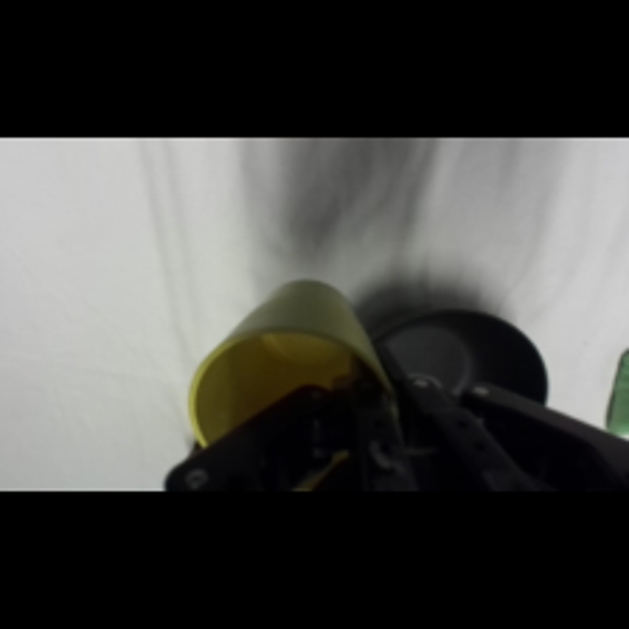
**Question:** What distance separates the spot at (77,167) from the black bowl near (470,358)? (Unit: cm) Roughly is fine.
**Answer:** The distance of the spot at (77,167) from the black bowl near (470,358) is about 39 centimetres.

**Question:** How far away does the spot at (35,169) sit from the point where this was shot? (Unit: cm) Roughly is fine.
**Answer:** As far as I can tell, the spot at (35,169) is 29 centimetres from the camera.

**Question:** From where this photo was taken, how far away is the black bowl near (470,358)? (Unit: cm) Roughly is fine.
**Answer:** From the lens, the black bowl near (470,358) is about 33 centimetres away.

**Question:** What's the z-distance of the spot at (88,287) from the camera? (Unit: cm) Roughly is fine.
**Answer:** The range from the camera to the spot at (88,287) is 32 centimetres.

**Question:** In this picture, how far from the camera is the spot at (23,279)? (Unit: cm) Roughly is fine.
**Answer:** In this image, the depth of the spot at (23,279) is roughly 32 centimetres.

